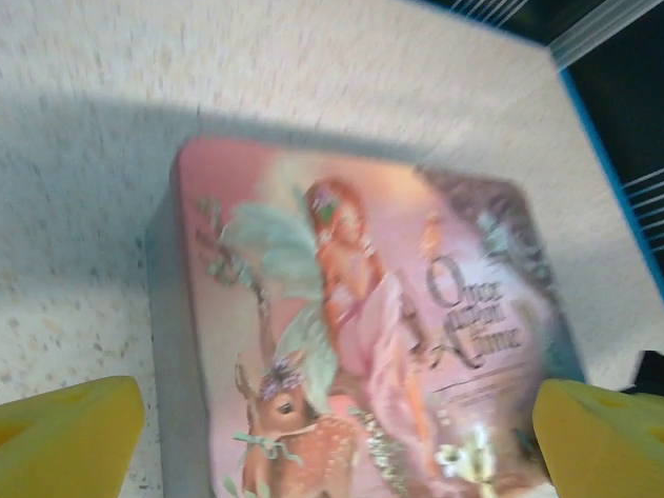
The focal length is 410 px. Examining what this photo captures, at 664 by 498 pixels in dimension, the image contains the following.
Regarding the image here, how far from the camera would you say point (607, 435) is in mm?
70

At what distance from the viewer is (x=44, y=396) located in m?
0.079

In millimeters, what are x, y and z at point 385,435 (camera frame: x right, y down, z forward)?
(22, 77, 168)

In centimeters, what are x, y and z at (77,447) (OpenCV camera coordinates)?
(-4.5, 3.5, 7.2)

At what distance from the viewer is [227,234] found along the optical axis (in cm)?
15.8

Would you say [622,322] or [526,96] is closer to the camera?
[622,322]

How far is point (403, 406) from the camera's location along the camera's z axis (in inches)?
7.00

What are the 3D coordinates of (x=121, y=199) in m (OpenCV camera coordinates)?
(-0.117, -0.027, 0.226)

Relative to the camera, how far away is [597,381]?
0.422 m

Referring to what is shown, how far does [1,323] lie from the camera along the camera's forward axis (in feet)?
0.592

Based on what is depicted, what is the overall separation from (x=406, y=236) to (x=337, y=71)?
214 millimetres

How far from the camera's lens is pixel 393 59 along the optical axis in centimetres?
41.5

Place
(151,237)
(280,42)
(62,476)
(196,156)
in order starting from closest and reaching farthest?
(62,476), (196,156), (151,237), (280,42)

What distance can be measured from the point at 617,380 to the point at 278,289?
17.84 inches

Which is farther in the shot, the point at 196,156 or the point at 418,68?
the point at 418,68

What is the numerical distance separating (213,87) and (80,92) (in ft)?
0.273

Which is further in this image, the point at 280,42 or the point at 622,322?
the point at 622,322

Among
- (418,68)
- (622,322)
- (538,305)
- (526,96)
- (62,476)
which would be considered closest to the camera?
(62,476)

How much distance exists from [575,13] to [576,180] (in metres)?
0.288

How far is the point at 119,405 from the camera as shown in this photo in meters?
0.084

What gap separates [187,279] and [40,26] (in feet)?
0.664

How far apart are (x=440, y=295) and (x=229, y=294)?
0.113 m

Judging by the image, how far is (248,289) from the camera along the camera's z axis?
0.156 metres
